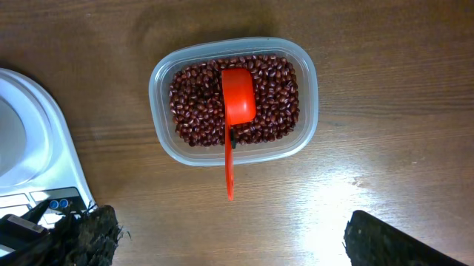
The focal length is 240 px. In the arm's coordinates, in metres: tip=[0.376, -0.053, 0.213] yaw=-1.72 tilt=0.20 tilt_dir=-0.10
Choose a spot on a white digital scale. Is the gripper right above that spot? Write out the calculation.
White digital scale: at (41, 174)
Where the gripper would land: (237, 130)
Error right in the image ~ -0.255 m
Error up in the image ~ -0.069 m
Image right, in the arm's axes = (cos(yaw), sin(yaw)) = (cos(-1.72), sin(-1.72)) = (-0.149, -0.989)
Image up, in the arm's axes = (-sin(yaw), cos(yaw)) = (0.989, -0.149)
Move = error right * image right + error up * image up = -0.255 * (-0.149, -0.989) + (-0.069) * (0.989, -0.149) = (-0.030, 0.262) m
Goal = tip + move = (0.376, -0.053) + (-0.030, 0.262) = (0.346, 0.209) m
Distance to move = sqrt((-0.030)**2 + 0.262**2) = 0.264 m
Lined up (within 0.02 m)? 0.264 >= 0.02, so no
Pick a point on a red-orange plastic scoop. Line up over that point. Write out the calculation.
Red-orange plastic scoop: at (238, 86)
Where the gripper would land: (237, 130)
Error right in the image ~ 0.001 m
Error up in the image ~ 0.048 m
Image right, in the arm's axes = (cos(yaw), sin(yaw)) = (cos(-1.72), sin(-1.72)) = (-0.149, -0.989)
Image up, in the arm's axes = (-sin(yaw), cos(yaw)) = (0.989, -0.149)
Move = error right * image right + error up * image up = 0.001 * (-0.149, -0.989) + 0.048 * (0.989, -0.149) = (0.047, -0.008) m
Goal = tip + move = (0.376, -0.053) + (0.047, -0.008) = (0.423, -0.061) m
Distance to move = sqrt(0.047**2 + (-0.008)**2) = 0.048 m
Lined up before moving (within 0.02 m)? 0.048 >= 0.02, so no
